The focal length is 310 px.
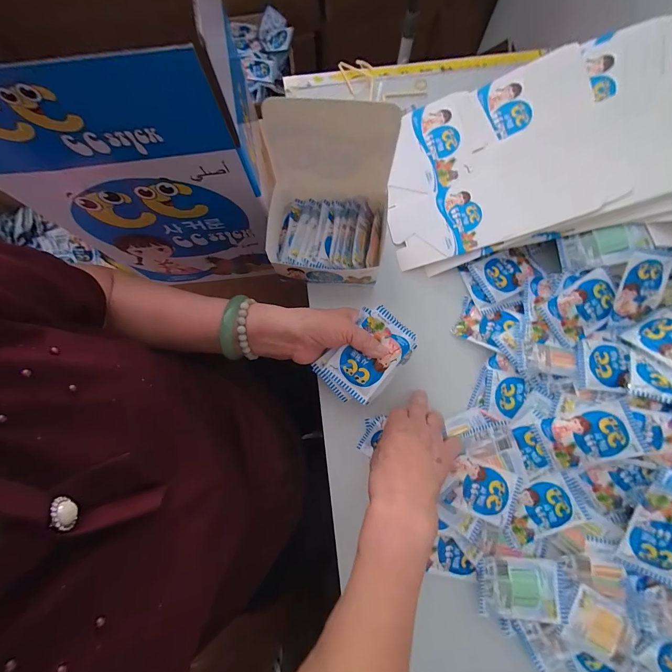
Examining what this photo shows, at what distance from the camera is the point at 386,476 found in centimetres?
30.6

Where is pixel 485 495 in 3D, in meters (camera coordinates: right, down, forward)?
(0.185, 0.198, 0.389)

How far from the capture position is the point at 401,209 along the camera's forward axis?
486mm

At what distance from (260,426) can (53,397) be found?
23.3 cm

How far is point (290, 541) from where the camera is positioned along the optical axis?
0.408 metres

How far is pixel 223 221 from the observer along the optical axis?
0.495 meters

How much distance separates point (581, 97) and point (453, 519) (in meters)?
0.586

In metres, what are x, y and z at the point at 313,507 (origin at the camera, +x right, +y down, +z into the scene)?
(-0.031, 0.238, 0.433)

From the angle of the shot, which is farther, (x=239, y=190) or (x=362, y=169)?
(x=239, y=190)

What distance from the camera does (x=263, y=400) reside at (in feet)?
1.435

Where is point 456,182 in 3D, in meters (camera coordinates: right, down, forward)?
(0.176, -0.224, 0.462)

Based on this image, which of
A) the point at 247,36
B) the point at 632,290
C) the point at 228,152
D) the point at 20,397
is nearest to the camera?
the point at 20,397

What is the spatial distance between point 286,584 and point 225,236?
0.514 meters

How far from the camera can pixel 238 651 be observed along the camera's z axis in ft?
1.561

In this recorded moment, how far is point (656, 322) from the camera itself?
39.8 centimetres

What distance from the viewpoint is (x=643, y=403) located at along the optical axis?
371 mm

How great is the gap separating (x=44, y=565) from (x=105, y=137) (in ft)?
1.204

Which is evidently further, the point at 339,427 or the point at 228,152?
the point at 339,427

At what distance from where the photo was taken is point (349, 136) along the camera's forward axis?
1.094 ft

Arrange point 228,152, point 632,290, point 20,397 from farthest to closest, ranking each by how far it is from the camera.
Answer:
point 632,290 → point 228,152 → point 20,397

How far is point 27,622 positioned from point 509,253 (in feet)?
1.889

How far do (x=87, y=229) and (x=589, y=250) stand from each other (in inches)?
27.89
